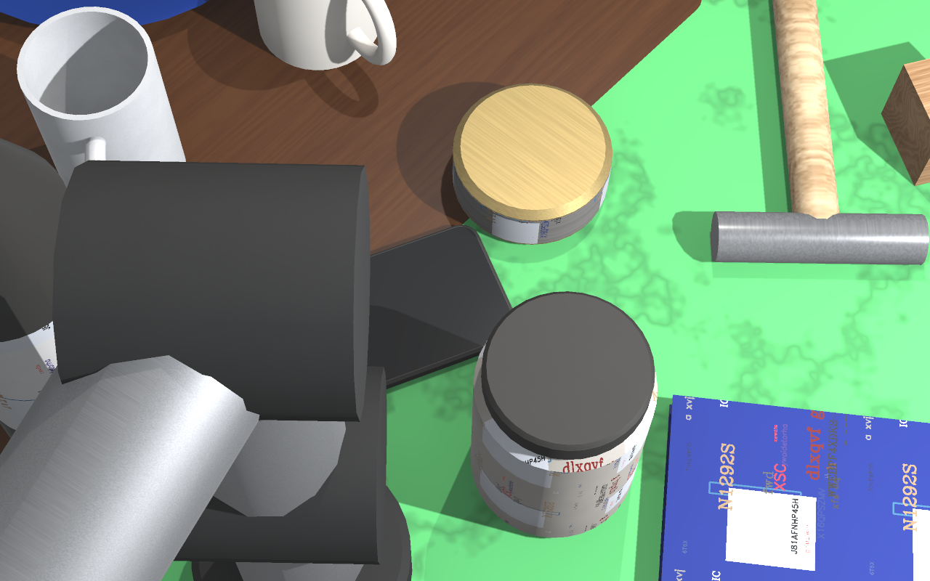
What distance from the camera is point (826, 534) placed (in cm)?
75.7

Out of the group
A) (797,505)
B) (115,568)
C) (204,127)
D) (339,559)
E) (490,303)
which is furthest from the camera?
(204,127)

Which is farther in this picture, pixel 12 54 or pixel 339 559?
pixel 12 54

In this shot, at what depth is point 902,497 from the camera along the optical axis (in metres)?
0.766

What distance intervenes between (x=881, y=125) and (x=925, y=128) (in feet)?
0.161

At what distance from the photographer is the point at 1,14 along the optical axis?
2.965 feet

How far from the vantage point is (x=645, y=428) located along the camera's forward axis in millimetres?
687

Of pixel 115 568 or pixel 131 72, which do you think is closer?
pixel 115 568

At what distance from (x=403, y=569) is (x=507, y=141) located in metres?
0.237

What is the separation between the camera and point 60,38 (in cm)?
78.6

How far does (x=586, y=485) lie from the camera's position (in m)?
0.697

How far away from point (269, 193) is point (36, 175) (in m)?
0.202

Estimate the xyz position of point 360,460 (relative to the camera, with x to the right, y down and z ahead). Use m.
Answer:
(-0.039, 0.064, 0.584)

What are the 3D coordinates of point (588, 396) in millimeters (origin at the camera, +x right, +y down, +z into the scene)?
(53, 45, 672)

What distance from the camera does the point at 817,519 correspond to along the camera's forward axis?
0.761 m

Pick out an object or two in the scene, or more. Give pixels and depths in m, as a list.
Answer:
- hammer [812, 176]: 0.832 m
- can [531, 163]: 0.823 m

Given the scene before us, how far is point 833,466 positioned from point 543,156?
218mm

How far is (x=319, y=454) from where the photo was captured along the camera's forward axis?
557mm
